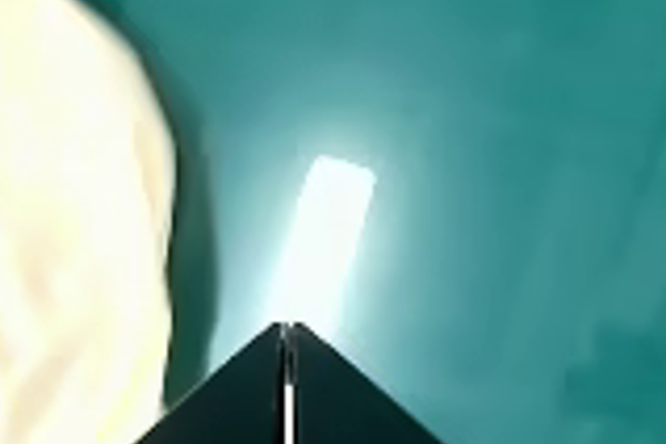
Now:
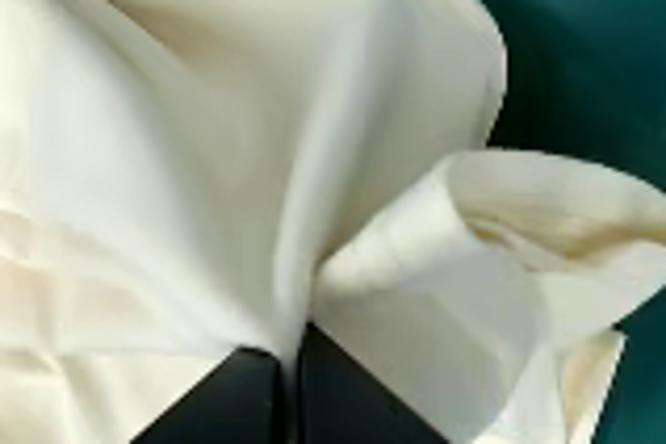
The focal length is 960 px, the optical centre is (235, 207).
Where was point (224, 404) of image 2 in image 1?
on the gripper
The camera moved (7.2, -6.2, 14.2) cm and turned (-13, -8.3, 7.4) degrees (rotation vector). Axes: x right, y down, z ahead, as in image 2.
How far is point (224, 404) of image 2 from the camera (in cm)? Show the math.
Match in image 1: it moves with the camera, so can't triangulate
Estimated depth ≈ 13.1 cm
